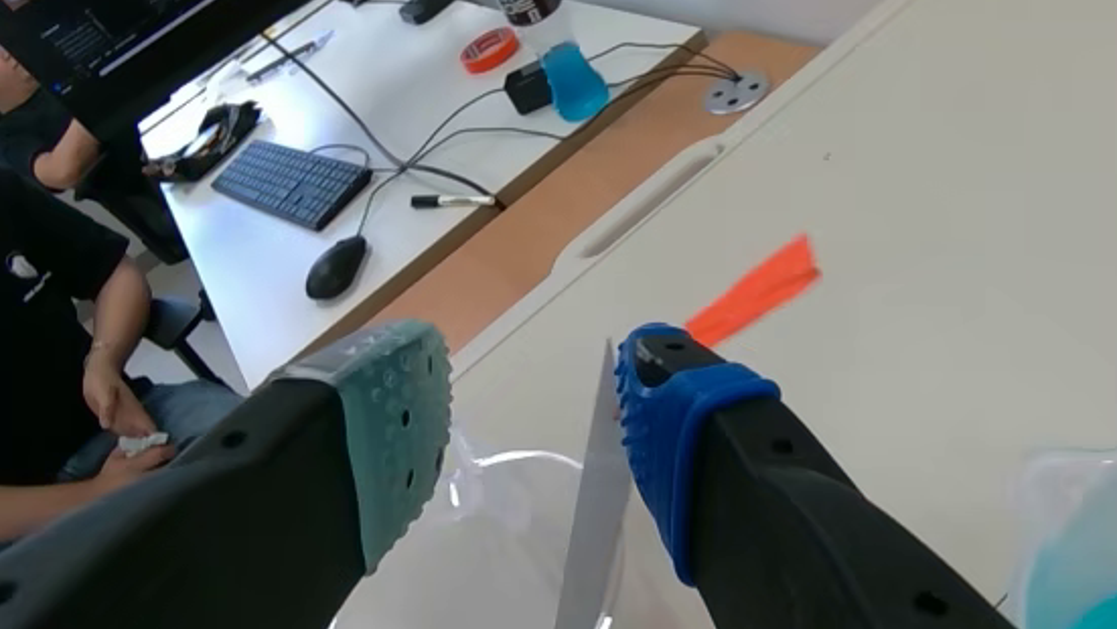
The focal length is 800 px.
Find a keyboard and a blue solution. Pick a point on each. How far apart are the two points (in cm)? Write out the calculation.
Keyboard: at (301, 187), depth ~ 114.5 cm
Blue solution: at (580, 94), depth ~ 95.3 cm
Offset across the image ~ 41.9 cm
Depth offset = 114.5 - 95.3 = 19.2 cm
Distance = sqrt(offset across the image**2 + depth offset**2) = sqrt(41.9**2 + 19.2**2) = 46.1 cm
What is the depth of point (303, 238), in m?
1.06
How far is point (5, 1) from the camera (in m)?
1.03
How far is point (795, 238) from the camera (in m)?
0.38
